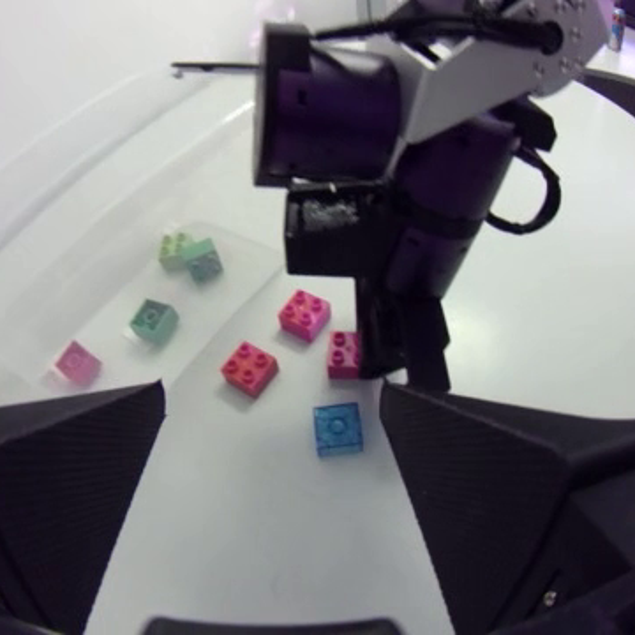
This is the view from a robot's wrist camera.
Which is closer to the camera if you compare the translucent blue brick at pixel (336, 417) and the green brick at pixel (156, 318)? the translucent blue brick
